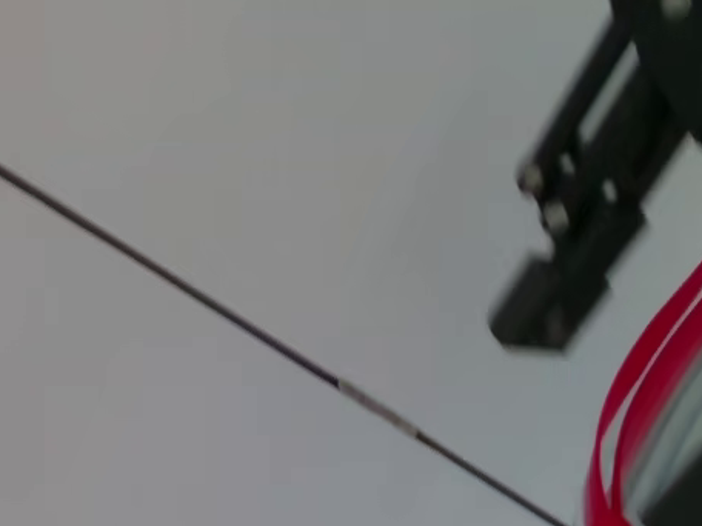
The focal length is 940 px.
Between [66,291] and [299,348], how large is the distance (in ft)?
0.31

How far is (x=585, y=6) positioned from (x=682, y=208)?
0.398 ft

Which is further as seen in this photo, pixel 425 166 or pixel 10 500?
pixel 425 166

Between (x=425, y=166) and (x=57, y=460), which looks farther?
(x=425, y=166)

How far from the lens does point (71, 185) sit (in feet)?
1.09

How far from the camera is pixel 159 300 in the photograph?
0.35 metres

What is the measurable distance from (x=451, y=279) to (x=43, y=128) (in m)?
0.18

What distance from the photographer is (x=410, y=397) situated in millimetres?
401

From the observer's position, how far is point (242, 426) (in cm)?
36.7

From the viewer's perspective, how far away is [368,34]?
370mm

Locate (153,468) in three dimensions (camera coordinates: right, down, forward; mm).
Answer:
(-74, 77, 351)

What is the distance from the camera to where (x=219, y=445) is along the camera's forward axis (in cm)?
36.3

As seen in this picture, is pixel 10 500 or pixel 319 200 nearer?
pixel 10 500

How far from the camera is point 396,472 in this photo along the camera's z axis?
0.40m

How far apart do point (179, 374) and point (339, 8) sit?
0.15 meters

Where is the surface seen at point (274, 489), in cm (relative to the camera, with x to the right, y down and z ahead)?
(-3.0, 9.1, 37.4)

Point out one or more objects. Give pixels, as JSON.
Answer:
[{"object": "red zipper", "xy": [648, 388]}]

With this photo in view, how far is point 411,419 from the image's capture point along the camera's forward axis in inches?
15.83
